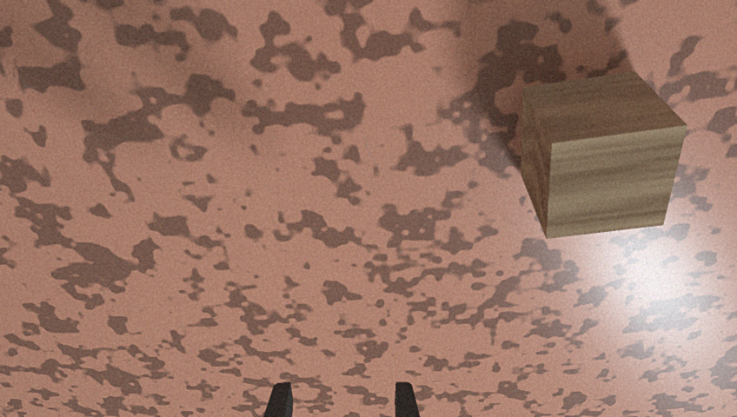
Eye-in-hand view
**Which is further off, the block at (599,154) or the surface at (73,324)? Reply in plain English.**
Measured from the camera, the farther of the block at (599,154) and the surface at (73,324) is the surface at (73,324).

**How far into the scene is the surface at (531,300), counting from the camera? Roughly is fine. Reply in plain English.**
The distance from the camera to the surface at (531,300) comes out to 0.17m.

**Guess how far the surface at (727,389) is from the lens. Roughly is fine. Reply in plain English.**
The camera sees the surface at (727,389) at a depth of 0.20m.

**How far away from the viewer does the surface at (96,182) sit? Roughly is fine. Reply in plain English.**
The z-distance from the camera to the surface at (96,182) is 0.14m.

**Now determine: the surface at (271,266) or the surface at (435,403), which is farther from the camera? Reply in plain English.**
Of the surface at (271,266) and the surface at (435,403), the one farther from the camera is the surface at (435,403).

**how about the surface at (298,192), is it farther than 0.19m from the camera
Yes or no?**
No.

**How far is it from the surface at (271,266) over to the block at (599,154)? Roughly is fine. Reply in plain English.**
A string stretched from the surface at (271,266) to the block at (599,154) would measure 0.10m.

